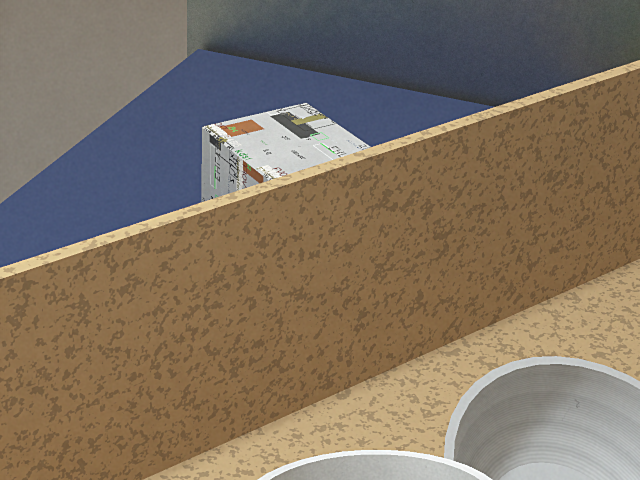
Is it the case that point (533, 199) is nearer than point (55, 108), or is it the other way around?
point (533, 199)

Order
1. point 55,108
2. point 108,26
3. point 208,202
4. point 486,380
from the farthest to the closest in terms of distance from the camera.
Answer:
point 108,26, point 55,108, point 208,202, point 486,380

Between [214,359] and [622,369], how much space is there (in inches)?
8.12

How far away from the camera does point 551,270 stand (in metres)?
0.712

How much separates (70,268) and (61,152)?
7.775ft

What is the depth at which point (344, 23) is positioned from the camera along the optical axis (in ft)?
3.125

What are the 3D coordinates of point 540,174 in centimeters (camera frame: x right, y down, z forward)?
(10.5, -3.1, 67.3)

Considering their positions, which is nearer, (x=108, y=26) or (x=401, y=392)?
(x=401, y=392)

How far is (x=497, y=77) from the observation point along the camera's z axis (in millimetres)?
929

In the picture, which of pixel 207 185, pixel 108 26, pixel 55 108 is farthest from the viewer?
pixel 108 26

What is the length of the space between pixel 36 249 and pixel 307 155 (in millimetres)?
160

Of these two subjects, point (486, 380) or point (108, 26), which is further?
point (108, 26)

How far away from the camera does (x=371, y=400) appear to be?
2.101ft

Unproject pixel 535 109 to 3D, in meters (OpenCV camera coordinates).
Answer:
(0.099, -0.060, 0.649)

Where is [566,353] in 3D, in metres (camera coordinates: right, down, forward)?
(0.118, 0.054, 0.680)

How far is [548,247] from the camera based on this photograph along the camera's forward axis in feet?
2.304

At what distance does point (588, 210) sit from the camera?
2.332 feet

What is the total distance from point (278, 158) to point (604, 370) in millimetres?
276

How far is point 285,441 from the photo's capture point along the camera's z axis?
2.008 feet

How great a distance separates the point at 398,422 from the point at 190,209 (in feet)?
0.490

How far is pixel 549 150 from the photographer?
0.669 meters

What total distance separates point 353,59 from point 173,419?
436 mm

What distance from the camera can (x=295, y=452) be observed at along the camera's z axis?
23.84 inches
